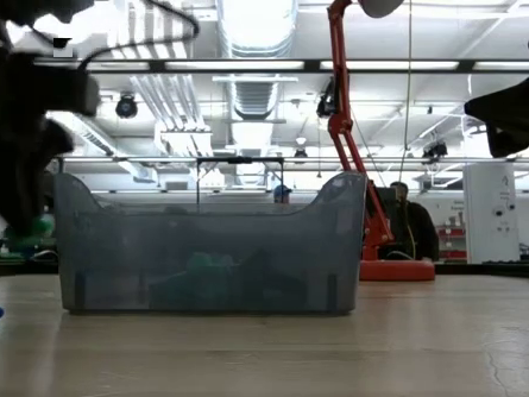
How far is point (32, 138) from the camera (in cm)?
36.8
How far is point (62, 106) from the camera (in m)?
0.331
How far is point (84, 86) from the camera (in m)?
0.307
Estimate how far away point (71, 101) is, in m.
0.315
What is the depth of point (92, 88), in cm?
32.5
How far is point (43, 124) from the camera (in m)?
0.370
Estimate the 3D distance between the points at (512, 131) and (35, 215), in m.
0.446
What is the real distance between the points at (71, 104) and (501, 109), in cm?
37.9
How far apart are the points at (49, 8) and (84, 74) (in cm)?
5.5
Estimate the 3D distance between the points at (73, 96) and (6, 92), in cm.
4.6
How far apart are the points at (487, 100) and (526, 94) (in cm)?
3.2
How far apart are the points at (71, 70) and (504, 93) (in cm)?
37.5
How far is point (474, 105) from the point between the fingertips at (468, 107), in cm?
0.6
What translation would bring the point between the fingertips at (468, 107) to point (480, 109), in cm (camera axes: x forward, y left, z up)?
-0.8, -0.7, -0.4
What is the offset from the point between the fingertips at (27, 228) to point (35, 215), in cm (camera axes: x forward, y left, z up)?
0.8, -0.1, 1.1
